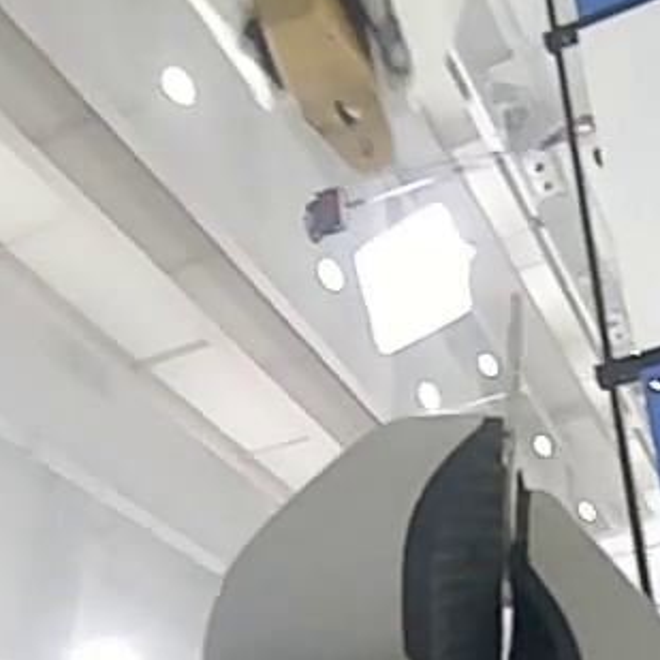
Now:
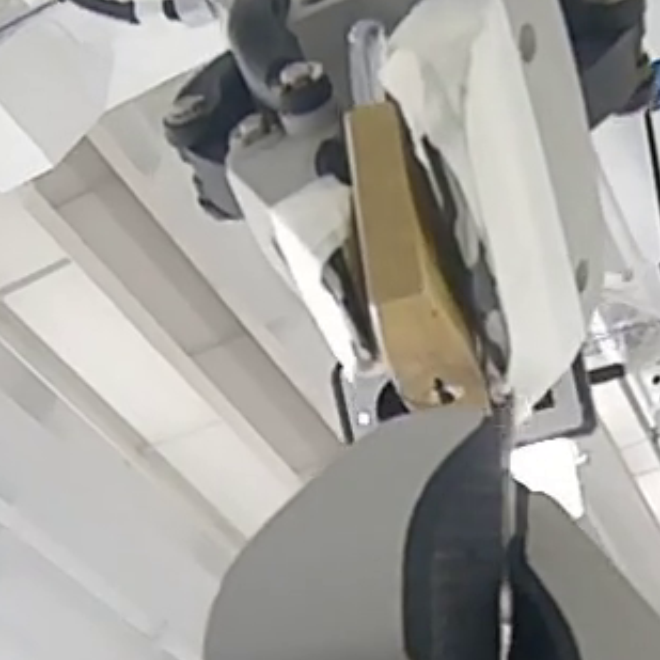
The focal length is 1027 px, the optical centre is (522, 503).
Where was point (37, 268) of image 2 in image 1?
out of view
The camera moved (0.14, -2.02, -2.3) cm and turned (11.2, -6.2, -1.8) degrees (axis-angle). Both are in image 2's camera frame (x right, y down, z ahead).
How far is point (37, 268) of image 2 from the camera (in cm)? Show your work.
In image 1: out of view, so can't triangulate
Estimated depth ~ 404.2 cm
